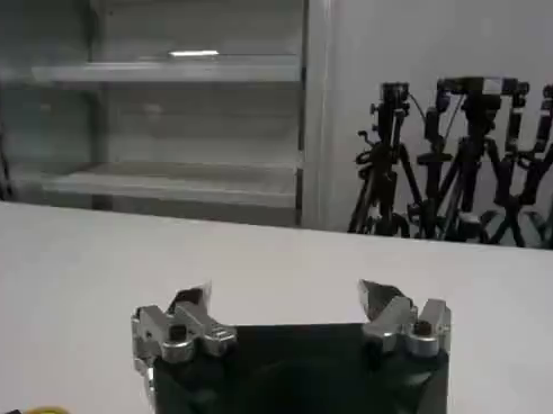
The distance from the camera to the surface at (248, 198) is 111 cm.
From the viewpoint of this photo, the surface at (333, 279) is 46 cm away.
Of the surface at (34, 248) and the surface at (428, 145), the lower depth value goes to the surface at (34, 248).
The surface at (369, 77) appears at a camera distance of 149 cm.
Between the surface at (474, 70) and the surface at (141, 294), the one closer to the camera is the surface at (141, 294).
